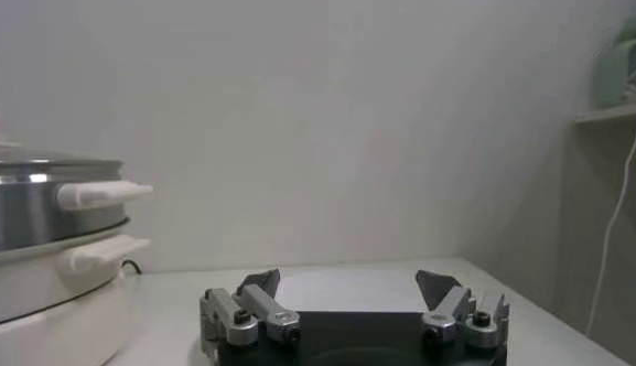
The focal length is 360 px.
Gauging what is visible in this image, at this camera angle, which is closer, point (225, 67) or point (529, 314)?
point (529, 314)

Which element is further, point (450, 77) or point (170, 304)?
point (450, 77)

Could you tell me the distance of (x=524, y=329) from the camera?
1.380ft

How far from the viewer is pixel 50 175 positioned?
32.9 centimetres

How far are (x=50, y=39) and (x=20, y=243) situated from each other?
23.46 inches

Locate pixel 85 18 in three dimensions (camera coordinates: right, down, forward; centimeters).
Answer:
(-44.8, -31.7, 71.7)

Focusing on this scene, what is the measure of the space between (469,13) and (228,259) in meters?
0.692

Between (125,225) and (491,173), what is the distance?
67.0 centimetres

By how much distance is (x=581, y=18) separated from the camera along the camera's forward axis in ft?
2.346

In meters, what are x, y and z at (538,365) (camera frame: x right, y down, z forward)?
(0.220, 0.182, 0.343)

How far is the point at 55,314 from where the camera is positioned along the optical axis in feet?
1.074

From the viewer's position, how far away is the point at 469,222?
74.9 cm

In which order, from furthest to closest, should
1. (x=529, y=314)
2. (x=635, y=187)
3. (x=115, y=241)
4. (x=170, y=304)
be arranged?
(x=635, y=187), (x=170, y=304), (x=529, y=314), (x=115, y=241)

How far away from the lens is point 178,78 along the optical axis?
2.369 feet

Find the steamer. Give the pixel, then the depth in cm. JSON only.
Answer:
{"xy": [43, 258], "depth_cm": 32.1}

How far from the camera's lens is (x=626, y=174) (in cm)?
68.1

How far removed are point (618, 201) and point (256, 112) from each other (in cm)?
79.8

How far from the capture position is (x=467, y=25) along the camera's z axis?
0.713 metres
